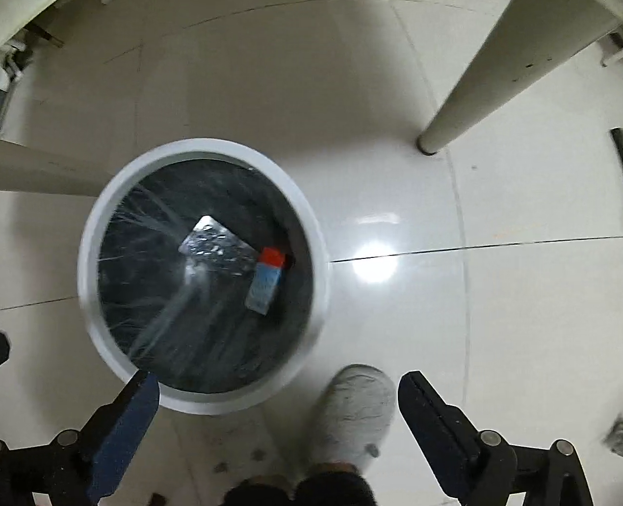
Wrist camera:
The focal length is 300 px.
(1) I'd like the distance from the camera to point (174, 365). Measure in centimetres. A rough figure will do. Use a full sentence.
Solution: Point (174, 365) has a depth from the camera of 29 cm.
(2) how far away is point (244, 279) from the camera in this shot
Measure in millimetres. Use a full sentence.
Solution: Point (244, 279) is at a depth of 400 mm.
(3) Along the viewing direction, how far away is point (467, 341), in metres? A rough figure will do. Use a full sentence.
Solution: The camera is separated from point (467, 341) by 0.45 m.
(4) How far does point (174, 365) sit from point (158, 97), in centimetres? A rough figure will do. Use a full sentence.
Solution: A string stretched from point (158, 97) to point (174, 365) would measure 48 cm.
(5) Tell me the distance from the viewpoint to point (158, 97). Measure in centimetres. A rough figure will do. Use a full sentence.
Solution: The camera sees point (158, 97) at a depth of 47 cm.
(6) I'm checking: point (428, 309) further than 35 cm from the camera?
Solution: yes
